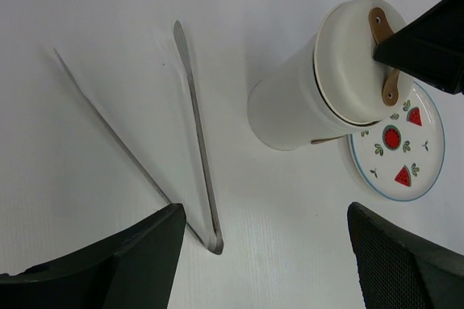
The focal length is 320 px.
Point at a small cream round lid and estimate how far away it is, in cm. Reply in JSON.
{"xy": [351, 78], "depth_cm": 25.4}
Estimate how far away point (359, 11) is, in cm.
25.1
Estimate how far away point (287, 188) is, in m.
0.430
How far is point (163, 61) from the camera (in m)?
0.374
